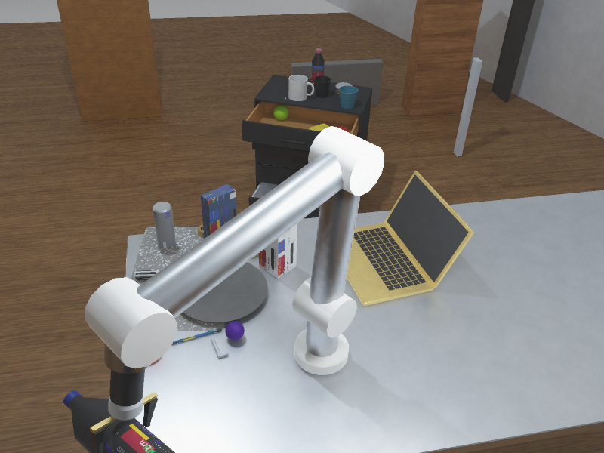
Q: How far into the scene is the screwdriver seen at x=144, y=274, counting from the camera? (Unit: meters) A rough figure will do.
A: 1.6 metres.
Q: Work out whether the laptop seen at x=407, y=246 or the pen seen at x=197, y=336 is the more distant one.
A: The laptop.
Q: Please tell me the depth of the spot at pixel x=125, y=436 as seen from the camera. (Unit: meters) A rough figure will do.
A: 1.0 metres.
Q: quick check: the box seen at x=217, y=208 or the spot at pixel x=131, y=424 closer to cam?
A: The spot at pixel x=131, y=424.
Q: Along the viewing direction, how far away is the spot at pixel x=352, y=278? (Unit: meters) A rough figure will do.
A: 1.6 metres.
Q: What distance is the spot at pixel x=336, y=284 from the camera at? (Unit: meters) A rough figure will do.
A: 1.2 metres.
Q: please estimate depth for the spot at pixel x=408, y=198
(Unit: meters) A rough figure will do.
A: 1.7 metres.
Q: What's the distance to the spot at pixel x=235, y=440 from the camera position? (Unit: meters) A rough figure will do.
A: 1.2 metres.
